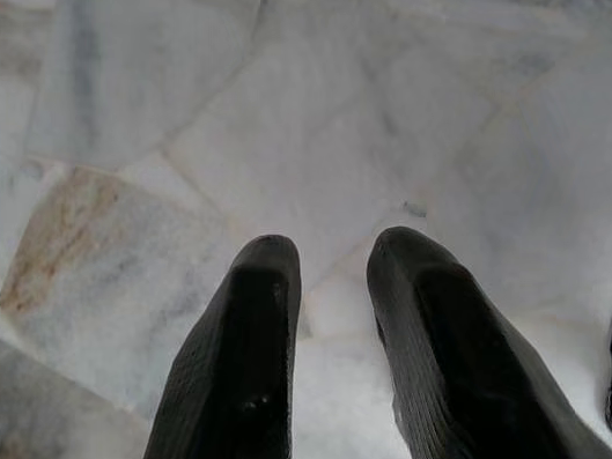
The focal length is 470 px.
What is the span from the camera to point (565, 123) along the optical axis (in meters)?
0.63

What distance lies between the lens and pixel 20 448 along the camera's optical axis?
0.76m

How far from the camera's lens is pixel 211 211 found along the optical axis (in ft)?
2.33

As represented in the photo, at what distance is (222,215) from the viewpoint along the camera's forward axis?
0.71 metres

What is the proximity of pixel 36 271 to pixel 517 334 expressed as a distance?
33.43 inches

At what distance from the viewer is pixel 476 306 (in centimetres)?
6.8

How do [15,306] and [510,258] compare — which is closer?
[510,258]

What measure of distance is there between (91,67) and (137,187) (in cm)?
23.4

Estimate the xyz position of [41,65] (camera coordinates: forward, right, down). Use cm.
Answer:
(81.2, -46.5, -28.9)

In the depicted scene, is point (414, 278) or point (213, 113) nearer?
point (414, 278)

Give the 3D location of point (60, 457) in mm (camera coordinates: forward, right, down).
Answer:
(747, -388, 361)

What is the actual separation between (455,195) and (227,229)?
33.1 cm

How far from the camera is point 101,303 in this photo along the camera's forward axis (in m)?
0.74

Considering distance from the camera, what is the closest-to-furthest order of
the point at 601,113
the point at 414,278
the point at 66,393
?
the point at 414,278, the point at 601,113, the point at 66,393

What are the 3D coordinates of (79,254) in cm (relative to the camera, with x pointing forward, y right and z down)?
(75.4, -36.4, 4.1)

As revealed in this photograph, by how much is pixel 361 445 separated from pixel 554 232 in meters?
0.39

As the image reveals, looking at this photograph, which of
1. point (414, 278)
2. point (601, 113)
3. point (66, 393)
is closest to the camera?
point (414, 278)

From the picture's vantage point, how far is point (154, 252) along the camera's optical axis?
2.384 feet

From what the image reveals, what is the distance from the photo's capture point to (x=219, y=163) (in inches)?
27.98

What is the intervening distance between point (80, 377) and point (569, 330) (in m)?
0.72

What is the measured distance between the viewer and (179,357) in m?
0.07

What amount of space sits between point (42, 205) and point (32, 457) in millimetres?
406

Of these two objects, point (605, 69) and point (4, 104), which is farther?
point (4, 104)
